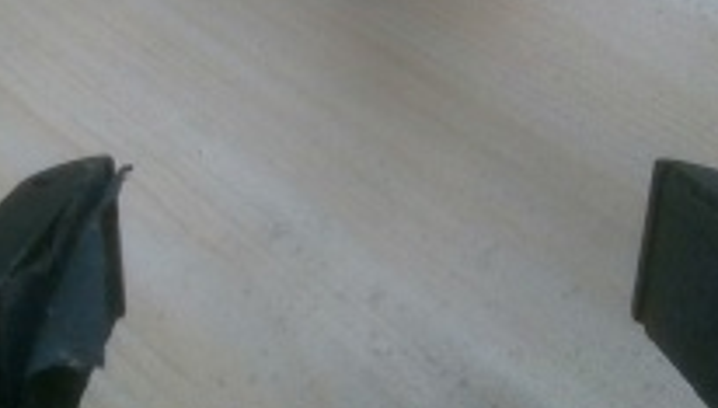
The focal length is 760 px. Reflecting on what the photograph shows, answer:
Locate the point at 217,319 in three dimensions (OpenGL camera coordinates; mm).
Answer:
(-27, -22, -147)

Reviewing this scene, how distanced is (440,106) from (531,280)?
4.4 cm

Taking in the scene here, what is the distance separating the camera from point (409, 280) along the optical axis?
0.15m

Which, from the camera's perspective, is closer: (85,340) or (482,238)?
(85,340)

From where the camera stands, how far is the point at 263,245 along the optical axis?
154mm

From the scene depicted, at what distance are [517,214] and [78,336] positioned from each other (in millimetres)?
103

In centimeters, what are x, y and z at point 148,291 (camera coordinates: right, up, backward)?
(-4.2, -1.7, -14.9)

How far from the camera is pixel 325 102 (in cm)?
17.0

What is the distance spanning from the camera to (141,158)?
16.2 centimetres

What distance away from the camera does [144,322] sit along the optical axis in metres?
0.15

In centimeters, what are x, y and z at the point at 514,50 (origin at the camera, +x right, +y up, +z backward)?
(3.6, 3.6, -17.9)

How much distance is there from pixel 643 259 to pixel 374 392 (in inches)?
2.34

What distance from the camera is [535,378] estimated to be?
144 mm

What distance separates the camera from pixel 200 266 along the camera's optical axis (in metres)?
0.15

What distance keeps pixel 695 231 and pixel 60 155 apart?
127 mm

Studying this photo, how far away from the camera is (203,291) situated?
0.489ft

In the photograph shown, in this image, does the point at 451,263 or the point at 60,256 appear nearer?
the point at 60,256

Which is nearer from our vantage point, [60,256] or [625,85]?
[60,256]

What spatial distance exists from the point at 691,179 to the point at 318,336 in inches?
3.06

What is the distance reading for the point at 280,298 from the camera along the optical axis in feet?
0.49

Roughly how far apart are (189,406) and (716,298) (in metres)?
0.09
